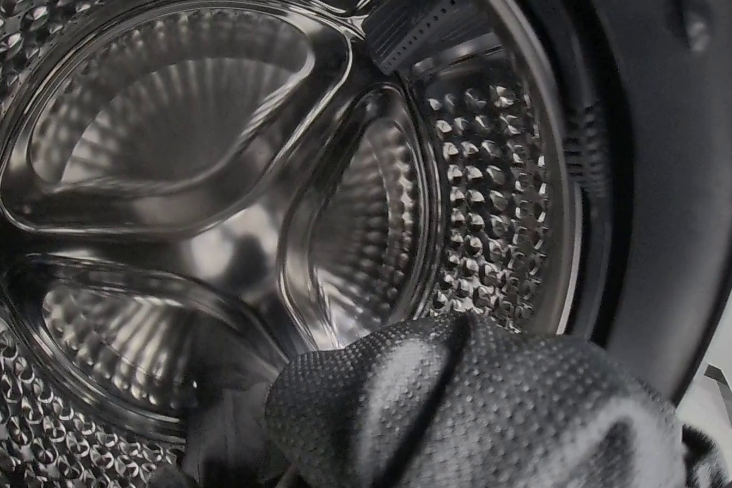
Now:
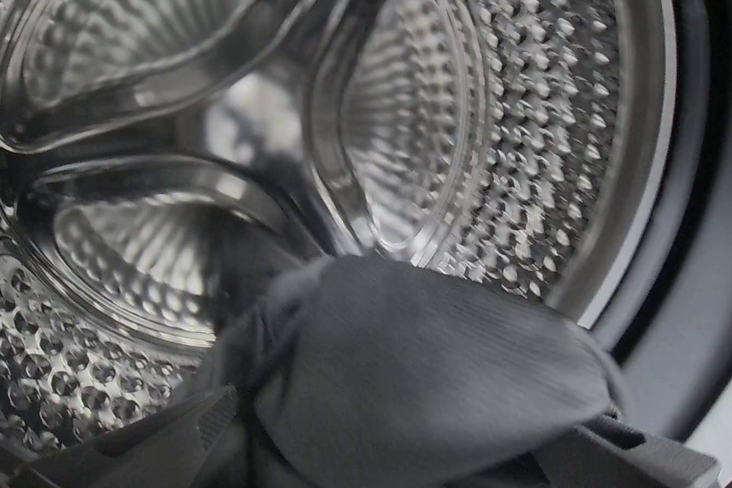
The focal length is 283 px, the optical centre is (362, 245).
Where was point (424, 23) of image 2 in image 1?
[395, 154]
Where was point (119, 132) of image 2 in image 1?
[116, 242]
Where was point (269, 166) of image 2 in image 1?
[245, 284]
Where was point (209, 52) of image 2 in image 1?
[202, 181]
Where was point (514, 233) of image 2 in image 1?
hidden
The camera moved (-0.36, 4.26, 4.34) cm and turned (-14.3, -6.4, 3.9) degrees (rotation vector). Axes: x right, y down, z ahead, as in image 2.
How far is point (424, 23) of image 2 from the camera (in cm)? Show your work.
Match in image 1: (395, 154)
Lens distortion: too large to triangulate
Estimated depth ≈ 26.8 cm
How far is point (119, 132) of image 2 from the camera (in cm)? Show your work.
Match in image 1: (116, 242)
Lens distortion: too large to triangulate
Estimated depth ≈ 16.9 cm
